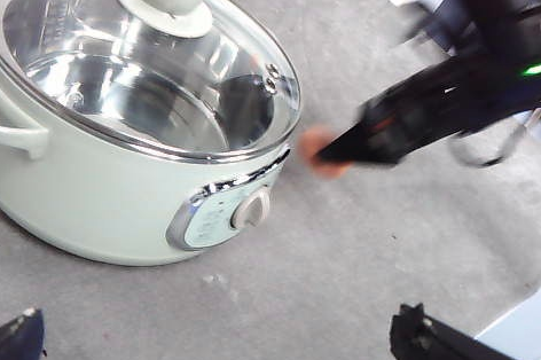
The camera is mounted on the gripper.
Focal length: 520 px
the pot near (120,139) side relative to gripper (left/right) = Left
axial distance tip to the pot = 0.184 meters
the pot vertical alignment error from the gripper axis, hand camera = 0.010 meters up
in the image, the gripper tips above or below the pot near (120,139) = Below
